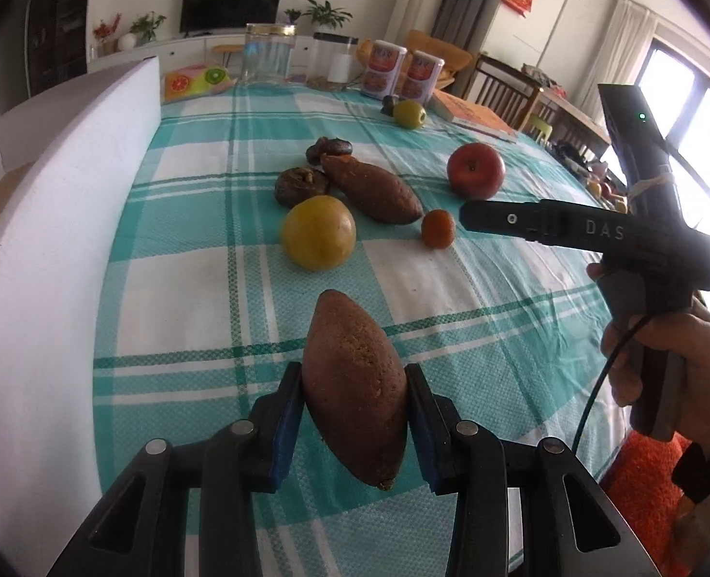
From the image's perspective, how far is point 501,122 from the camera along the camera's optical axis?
57.7 centimetres

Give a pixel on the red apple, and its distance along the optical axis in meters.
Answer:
(476,170), 0.281 meters

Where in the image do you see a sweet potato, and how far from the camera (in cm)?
(353, 389), 9.6 cm

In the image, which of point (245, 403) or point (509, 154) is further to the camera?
point (509, 154)

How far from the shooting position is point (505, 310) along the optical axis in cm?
22.3

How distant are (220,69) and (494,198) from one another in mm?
474

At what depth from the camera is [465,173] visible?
28.9 cm

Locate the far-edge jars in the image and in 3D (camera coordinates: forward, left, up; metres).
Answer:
(269,54), at (0.374, 0.142, 0.396)

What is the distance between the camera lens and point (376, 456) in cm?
8.8

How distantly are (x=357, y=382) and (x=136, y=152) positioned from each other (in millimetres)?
298

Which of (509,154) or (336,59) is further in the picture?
(509,154)

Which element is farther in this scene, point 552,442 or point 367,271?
point 367,271

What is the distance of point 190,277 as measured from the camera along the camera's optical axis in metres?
0.173

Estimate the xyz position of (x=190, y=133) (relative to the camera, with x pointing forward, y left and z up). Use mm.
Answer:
(284, 198, 188)

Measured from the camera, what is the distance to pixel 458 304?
21.3 cm

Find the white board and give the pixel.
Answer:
[66,244]

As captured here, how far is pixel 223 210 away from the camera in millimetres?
216

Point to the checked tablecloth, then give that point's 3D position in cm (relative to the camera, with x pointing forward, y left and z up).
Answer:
[196, 244], at (19.0, 11.3, 3.2)

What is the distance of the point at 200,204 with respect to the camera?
0.215 metres

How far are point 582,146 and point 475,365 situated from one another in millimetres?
3391

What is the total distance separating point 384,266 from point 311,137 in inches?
8.28

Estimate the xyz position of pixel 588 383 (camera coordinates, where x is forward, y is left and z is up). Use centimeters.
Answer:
(19.8, -21.2, -8.4)

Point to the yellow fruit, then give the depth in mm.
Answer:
(318, 232), 172 mm
